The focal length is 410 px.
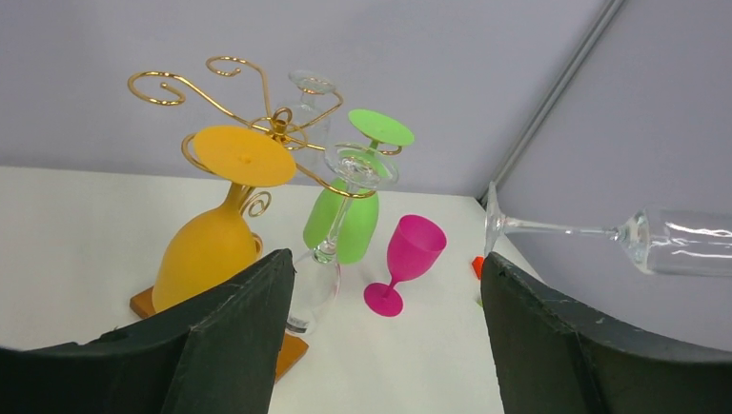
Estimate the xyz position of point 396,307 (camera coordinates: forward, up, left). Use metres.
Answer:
(0.723, -0.178, -0.055)

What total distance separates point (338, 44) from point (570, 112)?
60.5 centimetres

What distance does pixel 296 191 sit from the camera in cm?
88.6

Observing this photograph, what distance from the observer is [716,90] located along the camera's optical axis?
730mm

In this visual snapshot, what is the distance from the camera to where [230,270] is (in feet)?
1.123

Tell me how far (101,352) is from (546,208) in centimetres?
109.8

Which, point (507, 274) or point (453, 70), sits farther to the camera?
point (453, 70)

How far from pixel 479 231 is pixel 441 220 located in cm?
11.0

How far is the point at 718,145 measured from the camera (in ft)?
2.380

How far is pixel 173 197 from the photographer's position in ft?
2.432

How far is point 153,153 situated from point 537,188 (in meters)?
0.889

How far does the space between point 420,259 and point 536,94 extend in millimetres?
636

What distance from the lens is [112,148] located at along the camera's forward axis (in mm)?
721

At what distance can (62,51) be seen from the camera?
0.602 m

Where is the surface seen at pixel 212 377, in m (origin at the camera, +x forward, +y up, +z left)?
(0.083, -0.034, 0.031)

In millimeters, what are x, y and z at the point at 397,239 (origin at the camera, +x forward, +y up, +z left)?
(631, -50, -49)

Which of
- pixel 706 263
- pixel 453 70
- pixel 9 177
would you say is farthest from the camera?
pixel 453 70

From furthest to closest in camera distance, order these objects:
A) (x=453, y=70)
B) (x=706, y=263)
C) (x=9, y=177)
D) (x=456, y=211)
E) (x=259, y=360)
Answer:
(x=456, y=211) → (x=453, y=70) → (x=9, y=177) → (x=706, y=263) → (x=259, y=360)

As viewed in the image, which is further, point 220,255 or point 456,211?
point 456,211

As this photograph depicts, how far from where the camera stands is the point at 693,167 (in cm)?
75.8

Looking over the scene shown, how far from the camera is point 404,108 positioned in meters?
0.894

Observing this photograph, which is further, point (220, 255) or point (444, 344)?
point (444, 344)

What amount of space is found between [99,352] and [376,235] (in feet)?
2.666
